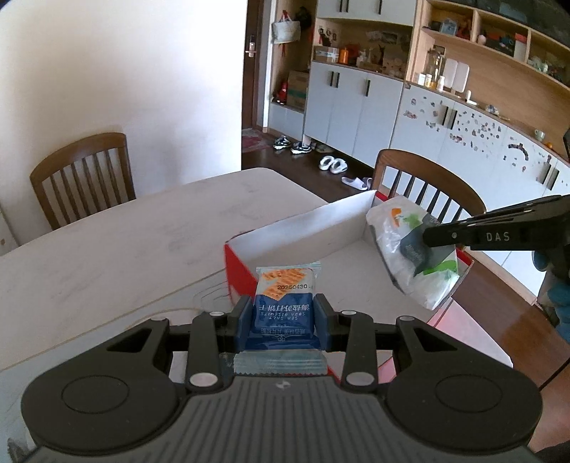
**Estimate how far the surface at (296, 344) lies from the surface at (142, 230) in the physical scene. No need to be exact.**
~45 cm

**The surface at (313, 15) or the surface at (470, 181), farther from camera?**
the surface at (313, 15)

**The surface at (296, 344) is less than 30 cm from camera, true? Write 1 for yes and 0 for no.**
1

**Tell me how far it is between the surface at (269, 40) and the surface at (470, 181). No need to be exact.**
~248 cm

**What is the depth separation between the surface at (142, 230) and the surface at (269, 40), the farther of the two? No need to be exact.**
~191 cm

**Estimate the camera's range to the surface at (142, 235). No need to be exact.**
~47 cm

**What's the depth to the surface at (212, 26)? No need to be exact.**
~89 cm

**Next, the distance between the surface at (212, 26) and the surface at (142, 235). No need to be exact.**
~103 cm

